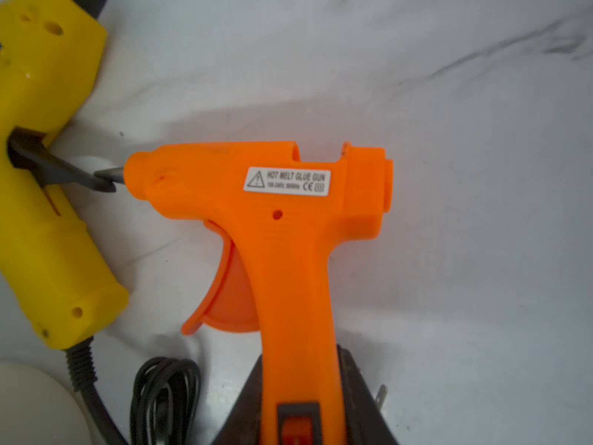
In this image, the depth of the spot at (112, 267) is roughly 12.3 centimeters.
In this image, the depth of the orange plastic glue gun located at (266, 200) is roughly 8.1 centimeters.
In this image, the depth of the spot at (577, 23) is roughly 9.7 centimeters.
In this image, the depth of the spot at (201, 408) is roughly 12.6 centimeters.
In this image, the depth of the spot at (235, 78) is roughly 11.0 centimeters.
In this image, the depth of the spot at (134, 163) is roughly 9.6 centimeters.
